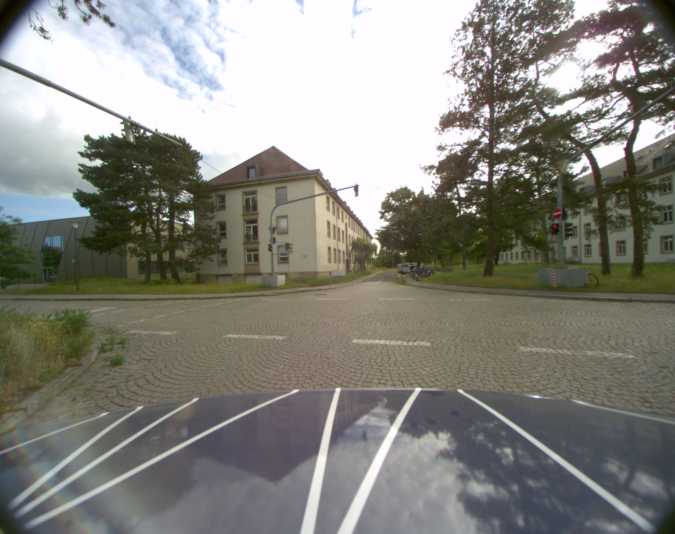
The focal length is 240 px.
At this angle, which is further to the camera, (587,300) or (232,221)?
(232,221)

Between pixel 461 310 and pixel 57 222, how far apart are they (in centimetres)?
5681

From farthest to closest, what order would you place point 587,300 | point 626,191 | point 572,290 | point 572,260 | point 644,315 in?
1. point 572,260
2. point 626,191
3. point 572,290
4. point 587,300
5. point 644,315

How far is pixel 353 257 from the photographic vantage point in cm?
4849

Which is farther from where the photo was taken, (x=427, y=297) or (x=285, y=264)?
(x=285, y=264)

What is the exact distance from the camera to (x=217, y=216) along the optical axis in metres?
30.0

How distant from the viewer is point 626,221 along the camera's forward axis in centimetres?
1228

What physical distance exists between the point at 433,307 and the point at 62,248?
54.1 m

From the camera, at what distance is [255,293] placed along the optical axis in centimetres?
1600

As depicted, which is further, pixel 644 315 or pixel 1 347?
pixel 644 315

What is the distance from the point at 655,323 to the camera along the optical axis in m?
6.03

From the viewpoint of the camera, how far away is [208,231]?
91.0 feet

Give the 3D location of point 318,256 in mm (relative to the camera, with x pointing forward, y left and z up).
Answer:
(27295, 2305, 1559)

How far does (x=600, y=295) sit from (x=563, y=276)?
1498 mm

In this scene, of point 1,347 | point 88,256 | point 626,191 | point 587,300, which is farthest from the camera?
point 88,256

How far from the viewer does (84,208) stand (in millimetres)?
22932

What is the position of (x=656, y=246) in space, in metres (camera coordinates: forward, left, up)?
(29.29, -39.30, 2.83)

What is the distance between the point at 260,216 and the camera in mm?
28549

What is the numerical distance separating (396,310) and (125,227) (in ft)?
99.3

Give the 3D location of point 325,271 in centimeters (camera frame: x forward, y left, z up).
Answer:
(2959, 169, -25)

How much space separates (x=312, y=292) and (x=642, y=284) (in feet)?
59.5

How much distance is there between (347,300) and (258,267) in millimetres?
20122

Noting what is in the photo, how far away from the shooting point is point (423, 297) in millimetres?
12350
